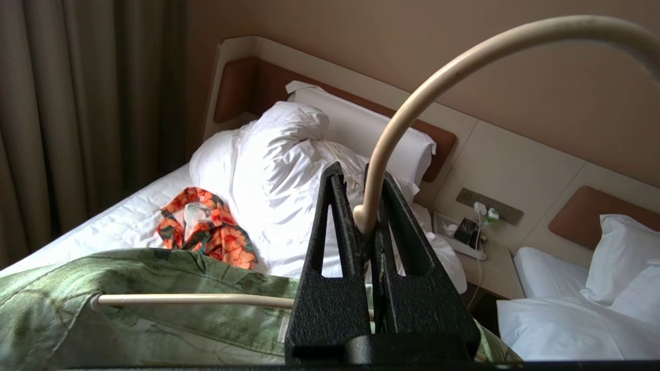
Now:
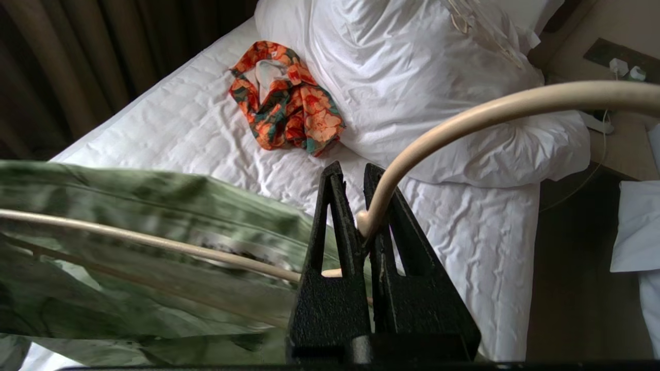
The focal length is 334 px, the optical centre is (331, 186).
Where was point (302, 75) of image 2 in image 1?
[224, 217]
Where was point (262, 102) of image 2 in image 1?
[186, 239]
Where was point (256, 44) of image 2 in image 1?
[186, 189]
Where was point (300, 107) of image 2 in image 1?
[219, 245]
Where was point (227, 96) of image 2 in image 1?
[154, 233]
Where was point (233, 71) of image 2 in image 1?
[163, 211]
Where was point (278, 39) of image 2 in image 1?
[206, 186]
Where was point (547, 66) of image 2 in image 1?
[431, 206]
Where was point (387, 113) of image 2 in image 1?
[293, 250]
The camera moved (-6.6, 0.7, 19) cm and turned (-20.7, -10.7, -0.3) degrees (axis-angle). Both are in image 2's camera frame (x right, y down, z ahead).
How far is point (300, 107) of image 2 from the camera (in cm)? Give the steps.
In image 1: (219, 245)
Lens distortion: small
Without the rotation = (219, 245) rotated by (20.7, 10.7, 0.3) degrees = (285, 122)
Shift in x = 285 - 300 = -15 px
Pixels from centre = 285 - 331 = -46 px
Depth = (focal length × move right - pixels from centre × move ahead) / shift = (334 × (-6.6) - (-46) × 19) / (-15) = (-2204.4 - (-874)) / (-15) = -1330.4 / (-15) = 88.7 cm
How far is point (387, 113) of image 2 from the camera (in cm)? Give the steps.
In image 1: (293, 250)
Lens distortion: small
Without the rotation = (293, 250) rotated by (20.7, 10.7, 0.3) degrees = (356, 128)
Shift in x = 356 - 387 = -31 px
Pixels from centre = 356 - 331 = 25 px
Depth = (focal length × move right - pixels from centre × move ahead) / shift = (334 × (-6.6) - 25 × 19) / (-31) = (-2204.4 - 475) / (-31) = -2679.4 / (-31) = 86.4 cm
